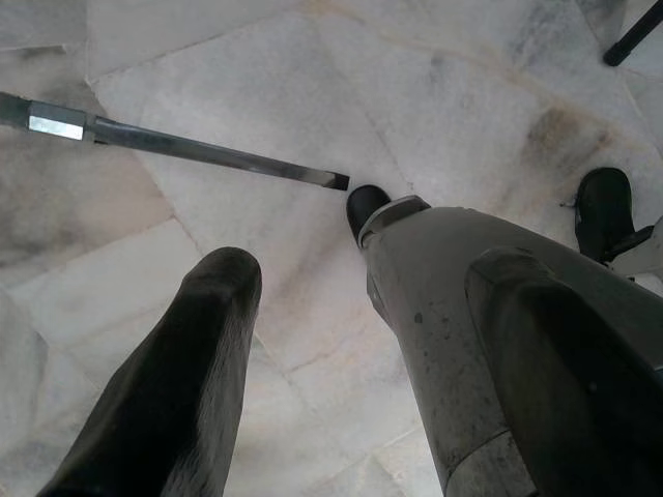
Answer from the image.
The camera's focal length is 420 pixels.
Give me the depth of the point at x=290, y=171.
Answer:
20.9in
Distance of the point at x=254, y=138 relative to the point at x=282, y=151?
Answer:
1.7in
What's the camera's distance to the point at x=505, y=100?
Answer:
22.4in
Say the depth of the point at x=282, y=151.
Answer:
22.9in
